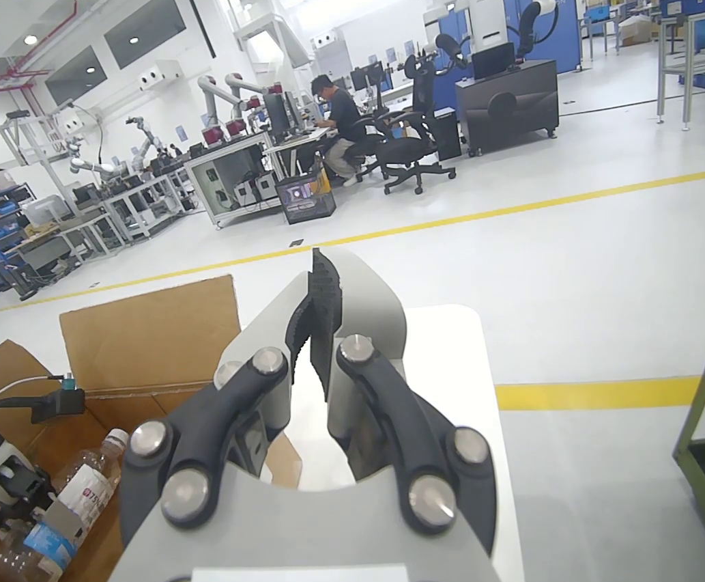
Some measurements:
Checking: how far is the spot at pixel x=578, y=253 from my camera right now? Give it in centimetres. Close to 168.3 cm.
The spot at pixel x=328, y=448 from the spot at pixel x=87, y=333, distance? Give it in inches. I get 14.5 in.
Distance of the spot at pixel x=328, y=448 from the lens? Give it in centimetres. The spot at pixel x=328, y=448 sits about 44.8 cm away.
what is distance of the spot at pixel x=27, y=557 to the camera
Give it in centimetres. Around 25.7 cm.
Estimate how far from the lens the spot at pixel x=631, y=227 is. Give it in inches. Looks like 68.2 in.
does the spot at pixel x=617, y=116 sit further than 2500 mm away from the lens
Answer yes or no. yes
